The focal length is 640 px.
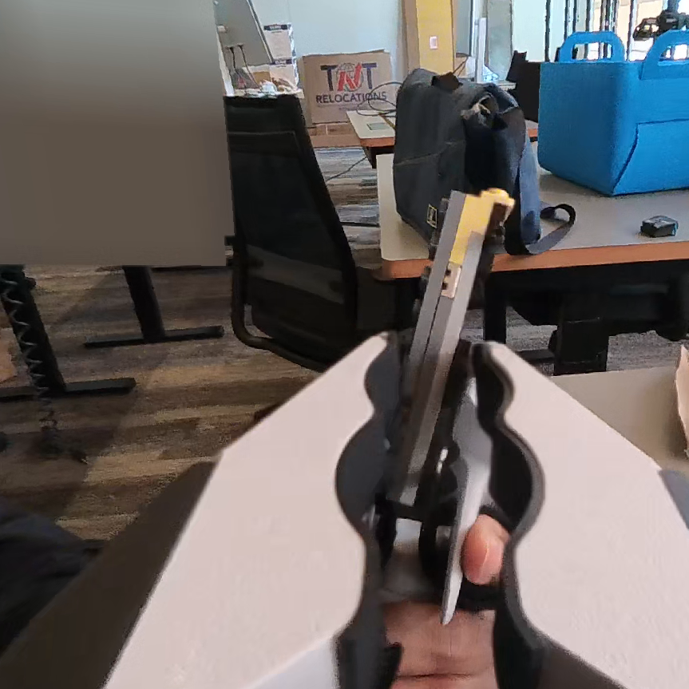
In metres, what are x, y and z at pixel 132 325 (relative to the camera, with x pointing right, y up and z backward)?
(-0.935, 0.059, -3.196)

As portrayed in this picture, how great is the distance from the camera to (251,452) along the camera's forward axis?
0.324 ft

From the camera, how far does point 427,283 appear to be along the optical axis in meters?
0.155

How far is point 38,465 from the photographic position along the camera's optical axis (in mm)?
2134

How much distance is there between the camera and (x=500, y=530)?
177 millimetres

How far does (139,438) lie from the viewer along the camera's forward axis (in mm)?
2214

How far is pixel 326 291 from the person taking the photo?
1.620m

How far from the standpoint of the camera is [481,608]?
203mm

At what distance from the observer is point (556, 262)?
1.076 m

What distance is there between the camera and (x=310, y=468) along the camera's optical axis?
0.309ft
